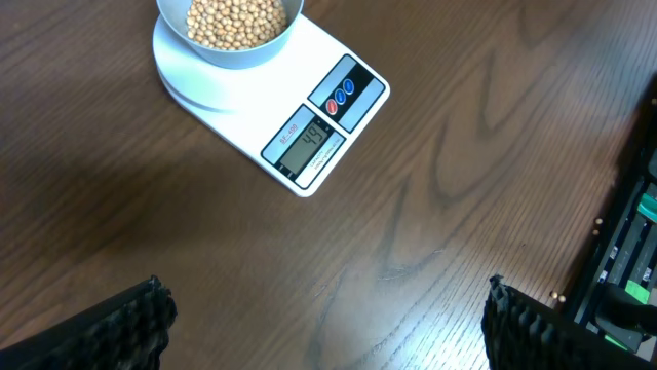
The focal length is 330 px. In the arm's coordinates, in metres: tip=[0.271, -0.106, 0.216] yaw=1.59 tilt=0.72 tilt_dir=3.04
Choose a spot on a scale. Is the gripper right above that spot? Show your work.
Scale: pixel (291, 108)
Where the gripper would land: (303, 281)
Offset right in the image: about -0.017 m
Offset up in the image: about 0.162 m
Image right, in the arm's axes = (cos(yaw), sin(yaw)) = (cos(1.59), sin(1.59)) = (-0.019, 1.000)
Image up, in the arm's axes = (-sin(yaw), cos(yaw)) = (-1.000, -0.019)
Move = offset right * image right + offset up * image up = -0.017 * (-0.019, 1.000) + 0.162 * (-1.000, -0.019) = (-0.162, -0.020) m
Target = tip + move = (0.271, -0.106) + (-0.162, -0.020) = (0.109, -0.126) m
Length of the move = sqrt((-0.162)^2 + (-0.020)^2) = 0.163 m
Lined up (within 0.02 m)? 0.163 >= 0.02, so no
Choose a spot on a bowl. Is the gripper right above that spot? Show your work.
Bowl: pixel (238, 60)
Where the gripper would land: (303, 281)
Offset right in the image: about -0.062 m
Offset up in the image: about 0.181 m
Image right, in the arm's axes = (cos(yaw), sin(yaw)) = (cos(1.59), sin(1.59)) = (-0.019, 1.000)
Image up, in the arm's axes = (-sin(yaw), cos(yaw)) = (-1.000, -0.019)
Move = offset right * image right + offset up * image up = -0.062 * (-0.019, 1.000) + 0.181 * (-1.000, -0.019) = (-0.180, -0.065) m
Target = tip + move = (0.271, -0.106) + (-0.180, -0.065) = (0.091, -0.171) m
Length of the move = sqrt((-0.180)^2 + (-0.065)^2) = 0.191 m
Lined up (within 0.02 m)? 0.191 >= 0.02, so no
